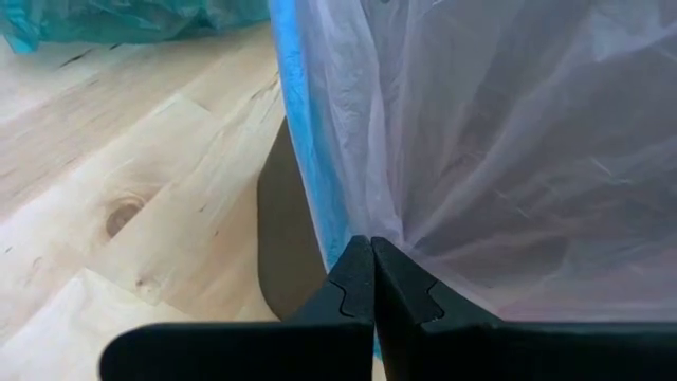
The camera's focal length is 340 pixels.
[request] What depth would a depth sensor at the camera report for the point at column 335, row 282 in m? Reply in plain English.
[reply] Around 0.072 meters.
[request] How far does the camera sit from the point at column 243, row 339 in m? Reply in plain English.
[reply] It's 0.034 meters away.
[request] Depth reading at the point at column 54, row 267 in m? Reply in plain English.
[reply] About 0.179 meters.
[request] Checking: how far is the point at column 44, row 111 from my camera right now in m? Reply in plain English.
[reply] I'd estimate 0.212 meters.
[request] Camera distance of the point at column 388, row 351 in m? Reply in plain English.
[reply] Depth: 0.078 meters.
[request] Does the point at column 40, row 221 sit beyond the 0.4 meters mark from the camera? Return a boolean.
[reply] False
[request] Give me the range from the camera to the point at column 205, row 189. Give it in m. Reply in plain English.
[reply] That's 0.246 meters.
